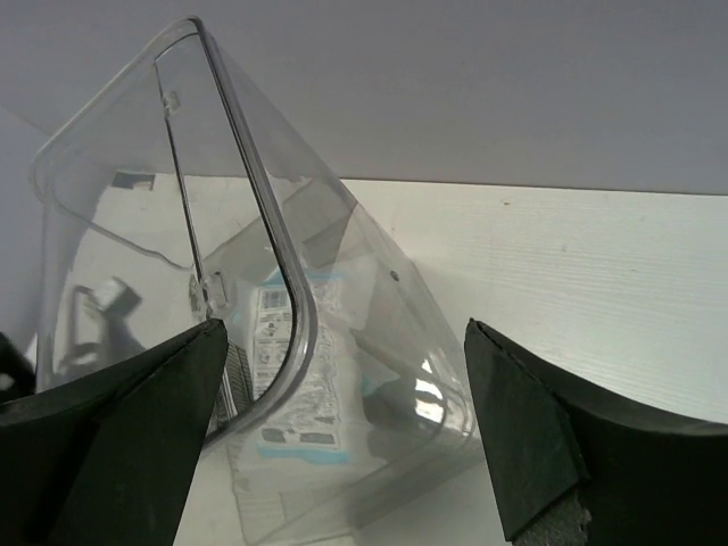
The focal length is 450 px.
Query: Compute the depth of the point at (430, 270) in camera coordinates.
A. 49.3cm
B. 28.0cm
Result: A.
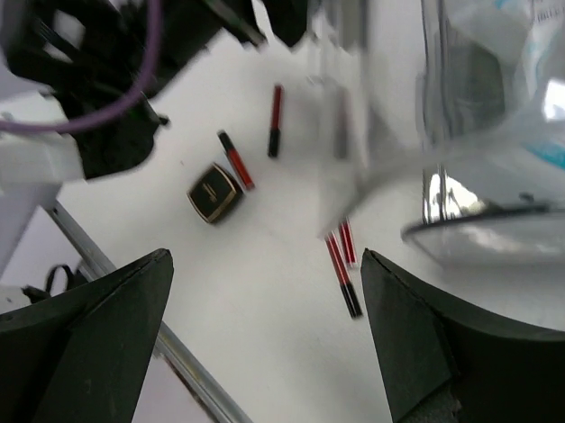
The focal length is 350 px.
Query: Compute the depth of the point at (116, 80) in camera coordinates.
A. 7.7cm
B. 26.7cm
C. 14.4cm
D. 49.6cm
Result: B.
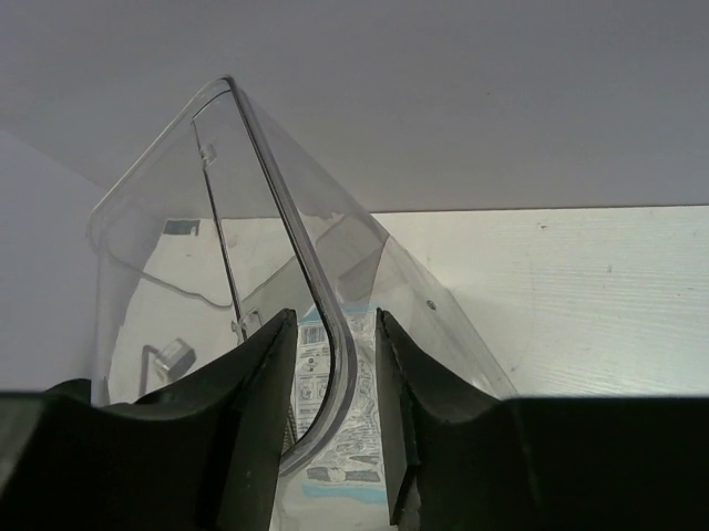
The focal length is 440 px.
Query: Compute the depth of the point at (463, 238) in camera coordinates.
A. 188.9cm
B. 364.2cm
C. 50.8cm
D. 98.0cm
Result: C.
